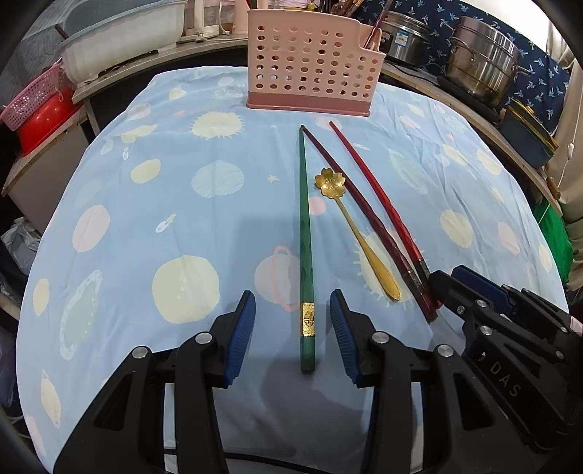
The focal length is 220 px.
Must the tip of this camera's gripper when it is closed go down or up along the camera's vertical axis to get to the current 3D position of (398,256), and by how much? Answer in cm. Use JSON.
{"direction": "up", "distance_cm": 2.0}

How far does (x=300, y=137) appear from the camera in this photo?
0.23m

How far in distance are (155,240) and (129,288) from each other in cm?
4.1

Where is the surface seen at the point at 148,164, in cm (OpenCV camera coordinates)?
(-14.7, -7.3, 18.6)

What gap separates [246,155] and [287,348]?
6.82 inches

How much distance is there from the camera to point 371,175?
20.0cm

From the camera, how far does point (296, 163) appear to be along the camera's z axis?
0.668 feet

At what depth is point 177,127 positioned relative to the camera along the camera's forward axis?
0.23 m

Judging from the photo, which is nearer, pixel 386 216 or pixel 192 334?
pixel 192 334

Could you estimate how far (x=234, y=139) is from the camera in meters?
0.22

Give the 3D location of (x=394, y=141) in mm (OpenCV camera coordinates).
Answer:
(132, -123, 250)

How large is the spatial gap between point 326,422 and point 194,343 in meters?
0.08

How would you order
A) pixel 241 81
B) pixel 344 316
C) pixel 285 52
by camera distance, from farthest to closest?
pixel 241 81
pixel 285 52
pixel 344 316

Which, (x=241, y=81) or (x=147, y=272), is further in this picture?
(x=241, y=81)

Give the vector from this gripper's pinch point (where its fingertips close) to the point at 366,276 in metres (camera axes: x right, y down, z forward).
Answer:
(0.050, -0.008, 0.013)

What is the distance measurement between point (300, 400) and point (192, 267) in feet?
0.34

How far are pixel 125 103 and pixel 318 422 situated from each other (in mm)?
733

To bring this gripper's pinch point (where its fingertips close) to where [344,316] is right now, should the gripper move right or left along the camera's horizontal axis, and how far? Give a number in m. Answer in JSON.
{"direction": "right", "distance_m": 0.024}

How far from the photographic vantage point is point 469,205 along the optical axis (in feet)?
0.66

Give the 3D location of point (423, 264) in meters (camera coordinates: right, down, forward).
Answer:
(0.100, 0.021, 0.150)

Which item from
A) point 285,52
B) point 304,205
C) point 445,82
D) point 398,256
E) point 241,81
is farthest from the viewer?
point 445,82

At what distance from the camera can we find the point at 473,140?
0.31 meters

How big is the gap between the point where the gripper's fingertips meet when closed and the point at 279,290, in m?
0.008

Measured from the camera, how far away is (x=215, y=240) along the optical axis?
0.489ft

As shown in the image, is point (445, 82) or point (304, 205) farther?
point (445, 82)

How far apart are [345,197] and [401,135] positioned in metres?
0.17

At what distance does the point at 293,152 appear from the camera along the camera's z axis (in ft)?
0.70
